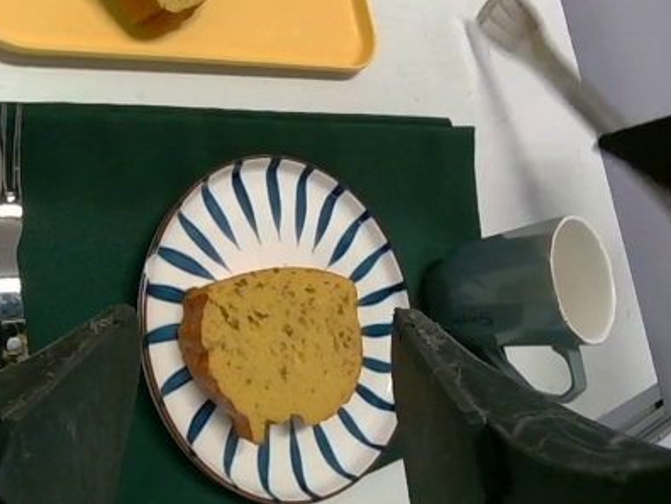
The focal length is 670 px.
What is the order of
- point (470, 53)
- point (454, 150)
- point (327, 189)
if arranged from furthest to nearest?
1. point (470, 53)
2. point (454, 150)
3. point (327, 189)

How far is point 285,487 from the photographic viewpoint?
14.66 inches

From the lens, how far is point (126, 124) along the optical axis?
1.118 feet

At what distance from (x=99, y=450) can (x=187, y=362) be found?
0.763 ft

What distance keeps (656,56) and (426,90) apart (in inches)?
14.75

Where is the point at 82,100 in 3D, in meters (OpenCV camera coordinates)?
(-0.137, -0.082, 0.350)

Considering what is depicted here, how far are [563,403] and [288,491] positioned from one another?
195 mm

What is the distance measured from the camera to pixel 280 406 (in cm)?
35.7

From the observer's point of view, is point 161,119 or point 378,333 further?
point 378,333

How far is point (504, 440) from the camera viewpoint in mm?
77

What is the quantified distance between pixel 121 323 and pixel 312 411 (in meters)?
0.255

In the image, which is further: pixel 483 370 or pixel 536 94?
pixel 536 94

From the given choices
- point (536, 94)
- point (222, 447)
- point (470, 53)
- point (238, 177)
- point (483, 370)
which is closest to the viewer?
point (483, 370)

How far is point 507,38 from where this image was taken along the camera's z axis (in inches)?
25.18

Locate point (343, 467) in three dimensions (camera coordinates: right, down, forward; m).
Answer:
(0.004, 0.130, 0.403)

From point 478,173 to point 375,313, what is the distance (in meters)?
0.208

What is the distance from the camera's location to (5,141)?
29.6cm

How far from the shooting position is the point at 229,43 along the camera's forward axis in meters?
0.424

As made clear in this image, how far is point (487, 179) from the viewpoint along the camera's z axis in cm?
60.4

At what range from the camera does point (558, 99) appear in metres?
0.734

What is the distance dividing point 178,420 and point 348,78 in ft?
0.939

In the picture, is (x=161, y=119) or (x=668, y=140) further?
(x=668, y=140)

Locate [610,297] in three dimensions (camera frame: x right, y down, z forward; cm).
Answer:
(18.5, 3.1, 46.1)
